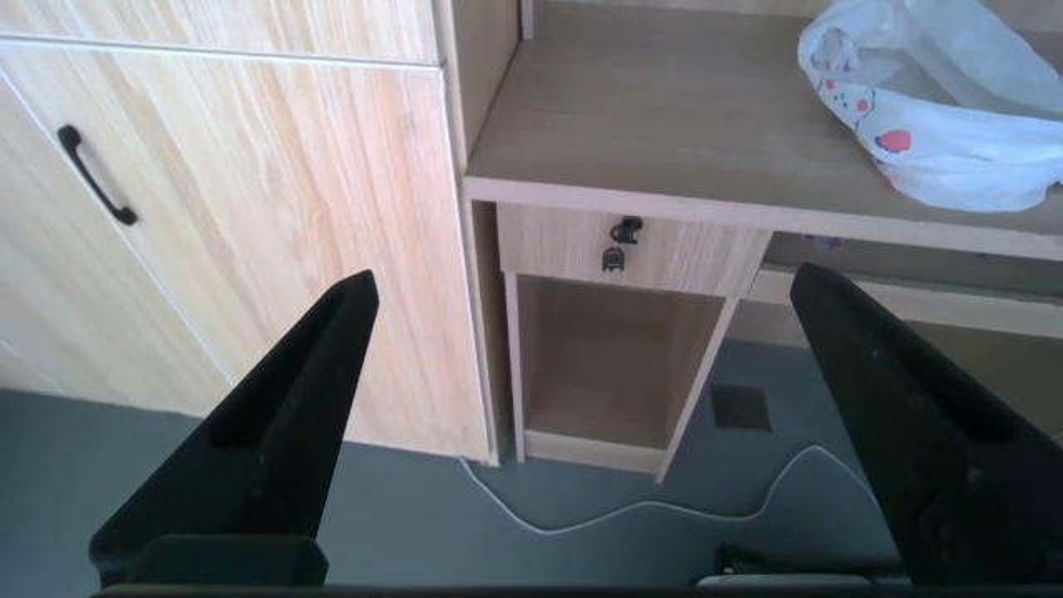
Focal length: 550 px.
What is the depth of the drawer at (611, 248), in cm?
61.6
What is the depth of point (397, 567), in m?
1.017
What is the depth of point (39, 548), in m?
1.056
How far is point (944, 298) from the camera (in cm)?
59.2
